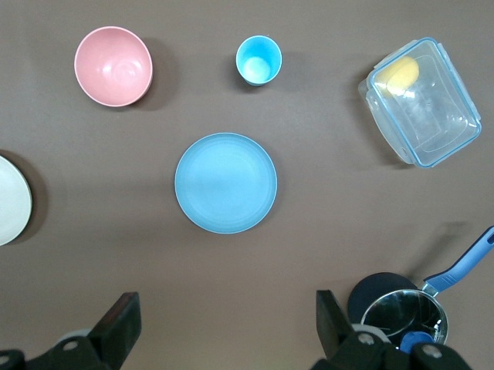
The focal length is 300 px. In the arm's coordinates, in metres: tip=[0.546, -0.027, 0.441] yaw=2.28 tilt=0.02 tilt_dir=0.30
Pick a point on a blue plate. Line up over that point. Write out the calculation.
Blue plate: pixel (225, 176)
Spot straight below the gripper: (243, 185)
Error right in the picture ≈ -0.035 m
Error up in the picture ≈ 0.019 m
Picture right, in the arm's axes = (cos(yaw), sin(yaw)) = (cos(2.28), sin(2.28)) = (-0.651, 0.759)
Picture up, in the arm's axes = (-sin(yaw), cos(yaw)) = (-0.759, -0.651)
Move = error right × picture right + error up × picture up = -0.035 × (-0.651, 0.759) + 0.019 × (-0.759, -0.651) = (0.008, -0.039) m
Goal = tip + move = (0.546, -0.027) + (0.008, -0.039) = (0.554, -0.066) m
Distance to move = √(0.008² + (-0.039)²) = 0.040 m
Lined up already (within 0.02 m)? 0.040 ≥ 0.02, so no
